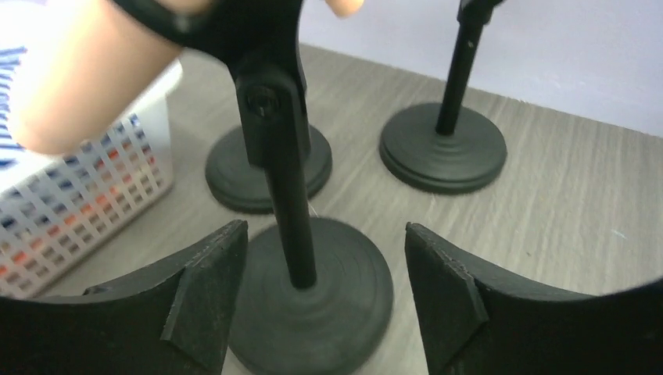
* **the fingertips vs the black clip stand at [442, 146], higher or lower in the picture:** lower
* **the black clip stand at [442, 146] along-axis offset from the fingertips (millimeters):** 128
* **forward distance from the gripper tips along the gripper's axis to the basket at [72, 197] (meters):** 0.044
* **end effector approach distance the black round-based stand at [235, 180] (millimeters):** 97
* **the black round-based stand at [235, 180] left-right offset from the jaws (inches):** 2.9 to the left
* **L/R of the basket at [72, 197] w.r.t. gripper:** left
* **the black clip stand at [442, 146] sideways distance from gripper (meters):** 0.096 to the right
